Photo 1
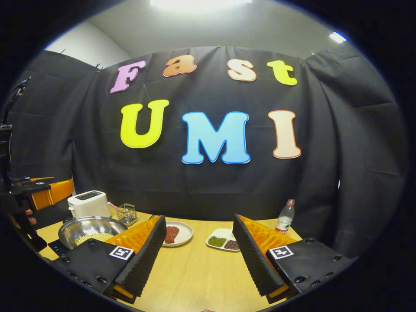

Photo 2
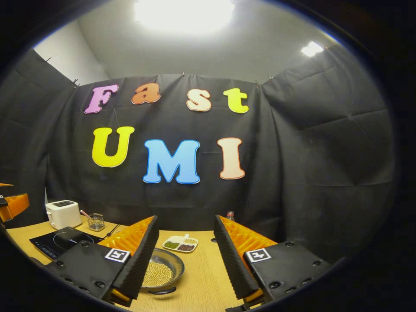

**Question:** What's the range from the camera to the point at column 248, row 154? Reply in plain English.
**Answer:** The depth is 0.965m.

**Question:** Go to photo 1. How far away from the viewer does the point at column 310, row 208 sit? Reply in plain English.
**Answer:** Roughly 0.635m.

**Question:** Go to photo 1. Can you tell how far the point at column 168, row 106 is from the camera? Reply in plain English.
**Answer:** Approximately 0.757m.

